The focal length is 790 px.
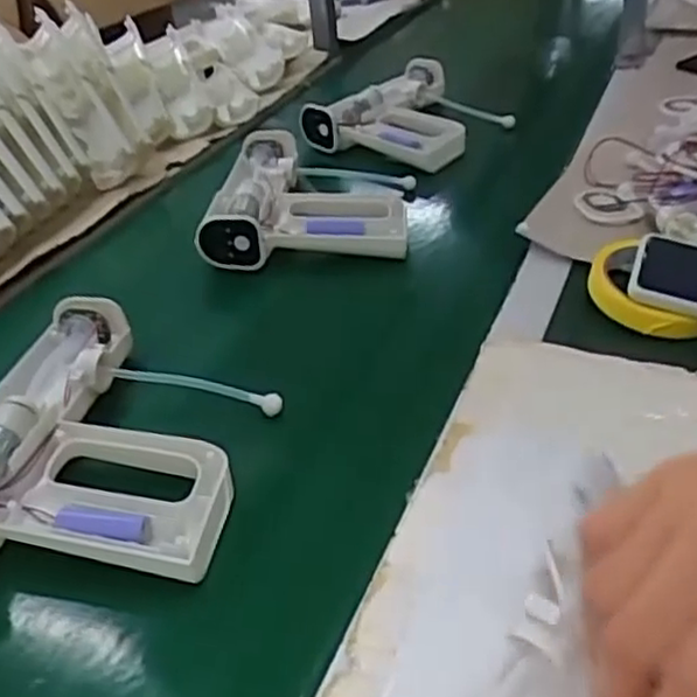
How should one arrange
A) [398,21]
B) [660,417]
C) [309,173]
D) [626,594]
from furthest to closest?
[398,21], [309,173], [660,417], [626,594]

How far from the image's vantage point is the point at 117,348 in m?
0.57

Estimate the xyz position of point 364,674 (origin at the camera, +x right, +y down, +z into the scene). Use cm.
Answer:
(0.7, 14.0, 35.0)

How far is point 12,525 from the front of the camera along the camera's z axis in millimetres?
431

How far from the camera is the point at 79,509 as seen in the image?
44.0 cm

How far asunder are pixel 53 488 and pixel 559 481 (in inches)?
11.21

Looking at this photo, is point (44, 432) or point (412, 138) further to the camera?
point (412, 138)

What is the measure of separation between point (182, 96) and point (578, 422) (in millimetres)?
788

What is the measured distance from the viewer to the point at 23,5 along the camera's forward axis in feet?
7.53

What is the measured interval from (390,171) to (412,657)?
1.861 ft

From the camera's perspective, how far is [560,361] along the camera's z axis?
20.50 inches

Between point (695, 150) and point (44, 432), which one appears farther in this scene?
point (695, 150)

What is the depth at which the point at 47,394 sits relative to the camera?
58.4 centimetres

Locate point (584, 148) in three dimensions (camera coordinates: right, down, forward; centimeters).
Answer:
(21.5, -18.2, 72.1)

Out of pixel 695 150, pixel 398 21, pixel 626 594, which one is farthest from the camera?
pixel 398 21

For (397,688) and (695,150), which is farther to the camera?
(695,150)

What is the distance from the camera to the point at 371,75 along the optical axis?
1.32m

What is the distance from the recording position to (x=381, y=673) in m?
0.35

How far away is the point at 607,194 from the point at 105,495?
1.590 feet

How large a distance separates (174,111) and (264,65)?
196 millimetres

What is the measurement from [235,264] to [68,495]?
298mm

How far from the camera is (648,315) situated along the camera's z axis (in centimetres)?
52.7

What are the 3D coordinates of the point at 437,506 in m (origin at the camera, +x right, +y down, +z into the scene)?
(0.048, 0.084, 0.433)
